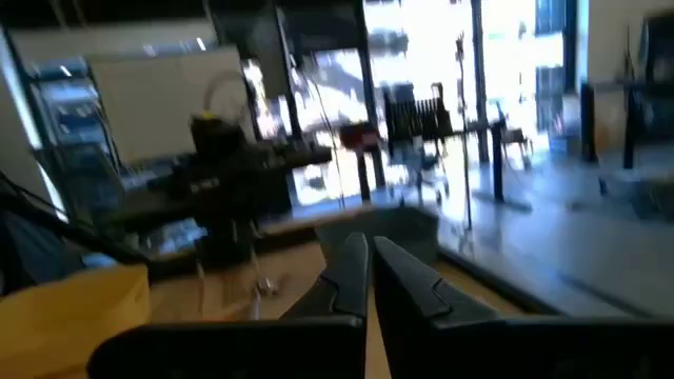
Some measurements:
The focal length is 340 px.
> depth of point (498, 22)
Approximately 385 centimetres.
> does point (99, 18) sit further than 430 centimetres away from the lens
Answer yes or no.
No.
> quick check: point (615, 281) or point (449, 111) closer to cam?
That's point (615, 281).
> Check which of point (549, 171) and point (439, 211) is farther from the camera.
Point (549, 171) is the farther one.
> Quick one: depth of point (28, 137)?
283 centimetres from the camera.
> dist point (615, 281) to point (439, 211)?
Around 156 centimetres.
